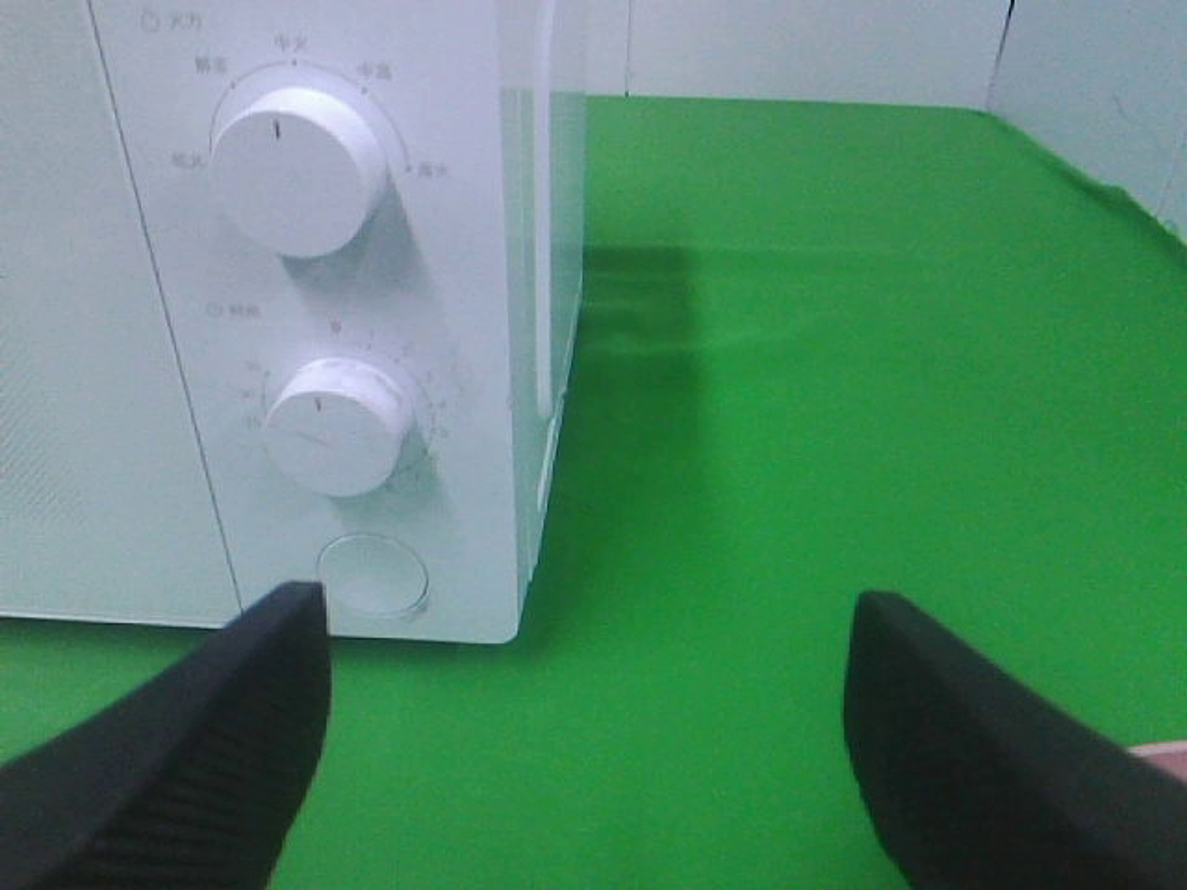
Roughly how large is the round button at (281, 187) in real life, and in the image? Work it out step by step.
Actual size ≈ 3.9 cm
Edges: (240, 229), (357, 112)
Apparent size = sqrt((357 - 240)^2 + (229 - 112)^2) = 165 px
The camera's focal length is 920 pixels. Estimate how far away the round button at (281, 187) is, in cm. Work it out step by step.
Depth = focal length * actual size / apparent size = 920 * 3.9 / 165 = 21.7 cm
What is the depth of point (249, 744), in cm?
9.3
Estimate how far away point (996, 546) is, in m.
0.382
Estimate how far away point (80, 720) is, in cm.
29.5
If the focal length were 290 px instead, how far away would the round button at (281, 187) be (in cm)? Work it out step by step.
Depth = focal length * actual size / apparent size = 290 * 3.9 / 165 = 6.9 cm
